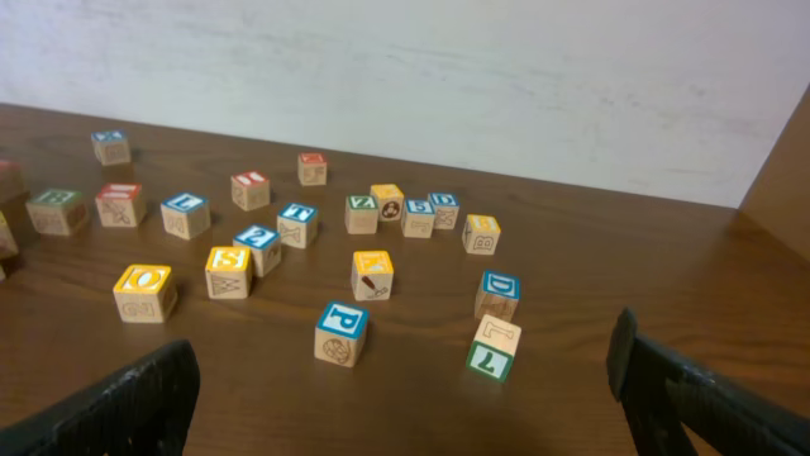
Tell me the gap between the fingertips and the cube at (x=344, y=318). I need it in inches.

Approx. 8 in

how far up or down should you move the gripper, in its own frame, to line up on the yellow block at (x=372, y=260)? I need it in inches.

Down by 4 in

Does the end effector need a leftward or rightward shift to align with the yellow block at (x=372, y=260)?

Left

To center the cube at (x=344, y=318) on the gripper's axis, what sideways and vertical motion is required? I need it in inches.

Left by 2 in; down by 4 in

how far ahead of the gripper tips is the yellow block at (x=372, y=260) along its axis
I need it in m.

Approx. 0.23 m

